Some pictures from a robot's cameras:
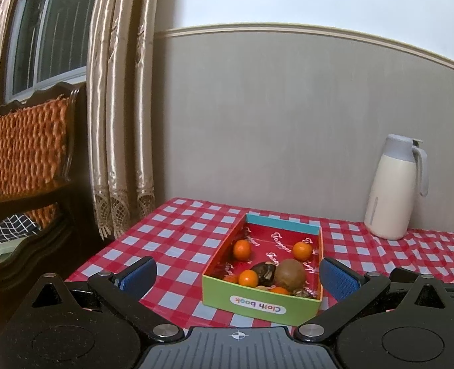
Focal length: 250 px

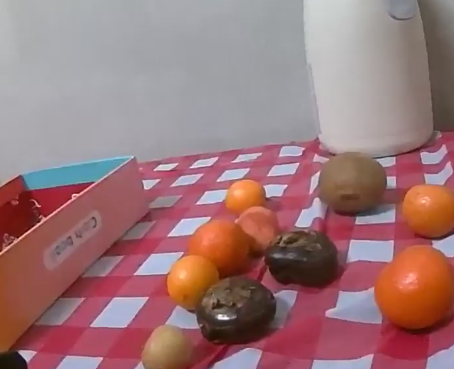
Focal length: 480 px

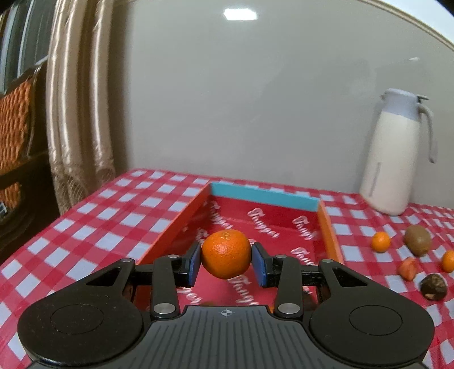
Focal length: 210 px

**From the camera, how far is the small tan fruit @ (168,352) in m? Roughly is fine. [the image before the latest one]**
0.22 metres

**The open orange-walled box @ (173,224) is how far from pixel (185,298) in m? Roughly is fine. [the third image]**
0.07 metres

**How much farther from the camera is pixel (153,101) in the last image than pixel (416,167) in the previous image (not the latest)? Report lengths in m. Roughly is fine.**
0.07 metres

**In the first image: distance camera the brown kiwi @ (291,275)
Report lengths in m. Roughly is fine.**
0.35 metres

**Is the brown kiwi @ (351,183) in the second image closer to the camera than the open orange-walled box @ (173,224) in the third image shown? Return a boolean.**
False

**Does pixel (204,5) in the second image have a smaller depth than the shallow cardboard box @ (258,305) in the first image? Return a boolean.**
False

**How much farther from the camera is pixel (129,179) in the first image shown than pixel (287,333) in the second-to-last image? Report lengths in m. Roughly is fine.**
0.49 metres

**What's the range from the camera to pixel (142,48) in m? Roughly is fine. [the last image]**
0.43 metres

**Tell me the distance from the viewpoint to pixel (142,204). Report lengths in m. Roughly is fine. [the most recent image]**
0.35 metres

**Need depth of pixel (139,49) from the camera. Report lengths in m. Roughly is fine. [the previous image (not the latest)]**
0.66 metres

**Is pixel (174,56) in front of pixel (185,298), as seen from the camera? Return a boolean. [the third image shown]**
False

